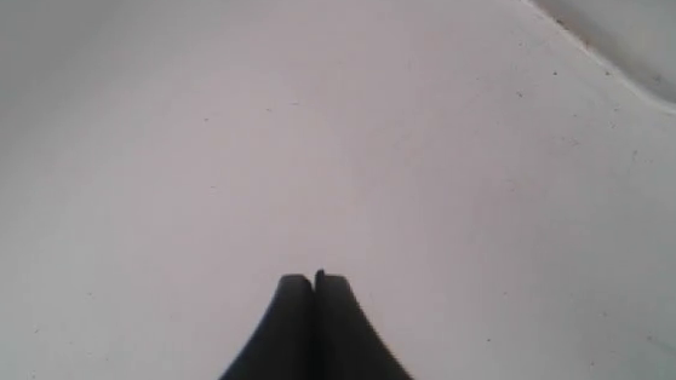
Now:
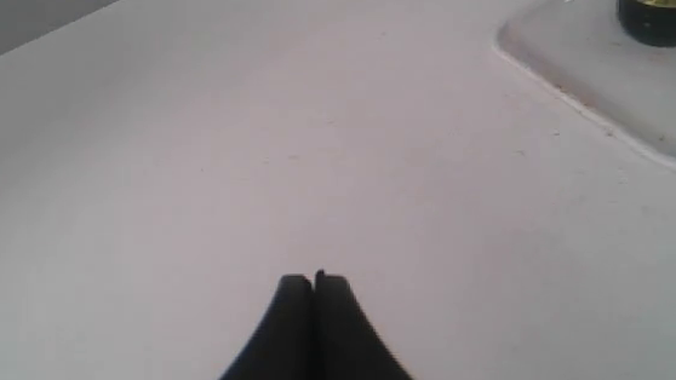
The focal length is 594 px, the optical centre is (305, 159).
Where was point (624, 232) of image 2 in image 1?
[614, 180]
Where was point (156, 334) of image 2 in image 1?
[184, 285]
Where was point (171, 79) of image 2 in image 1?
[167, 14]
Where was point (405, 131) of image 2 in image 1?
[406, 73]
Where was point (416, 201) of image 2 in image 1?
[418, 149]
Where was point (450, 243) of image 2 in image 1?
[450, 193]
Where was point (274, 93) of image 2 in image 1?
[273, 30]
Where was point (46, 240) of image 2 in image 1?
[68, 193]
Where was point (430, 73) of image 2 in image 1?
[431, 5]
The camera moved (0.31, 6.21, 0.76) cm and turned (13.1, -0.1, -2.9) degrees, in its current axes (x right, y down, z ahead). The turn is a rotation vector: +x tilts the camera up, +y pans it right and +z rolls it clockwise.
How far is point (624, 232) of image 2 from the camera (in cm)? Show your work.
In image 1: (614, 180)
Lens distortion: small
With the camera's turn undone = (614, 180) rotated by (-13.1, 0.1, 2.9) degrees = (622, 336)
Disparity in y = 336 − 232 = 104 px
Pixels from centre = 336 − 159 = 177 px
Depth = (focal length × move down − pixels from centre × move ahead) ÷ disparity = (594 × 6.21 − 177 × 0.76) ÷ 104 = (3688.74 − 134.52) ÷ 104 = 3554.22 ÷ 104 = 34.2 cm
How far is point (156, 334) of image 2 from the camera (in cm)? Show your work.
In image 1: (184, 285)
Lens distortion: small
With the camera's turn undone = (184, 285) rotated by (-13.1, 0.1, 2.9) degrees = (165, 430)
Disparity in y = 430 − 334 = 96 px
Pixels from centre = 430 − 159 = 271 px
Depth = (focal length × move down − pixels from centre × move ahead) ÷ disparity = (594 × 6.21 − 271 × 0.76) ÷ 96 = (3688.74 − 205.96) ÷ 96 = 3482.78 ÷ 96 = 36.3 cm
